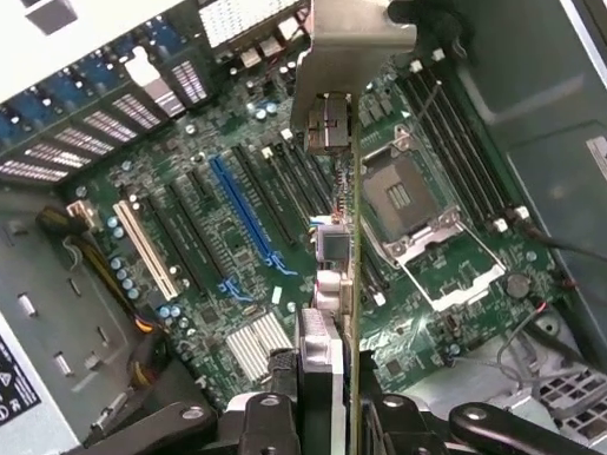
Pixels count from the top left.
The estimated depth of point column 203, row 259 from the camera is 0.37 meters.
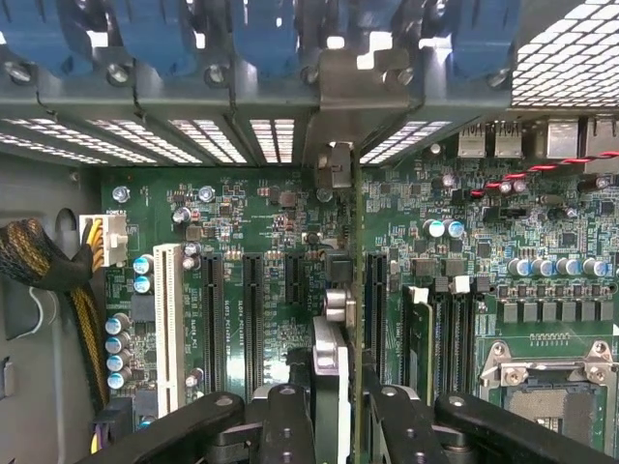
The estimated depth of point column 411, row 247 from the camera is 0.19 meters.
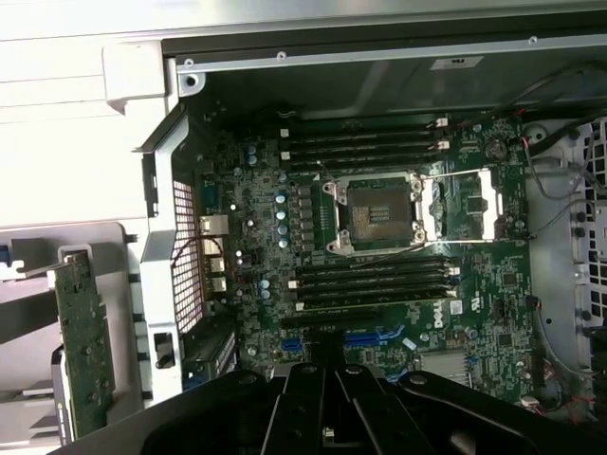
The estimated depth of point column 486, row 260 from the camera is 0.35 meters.
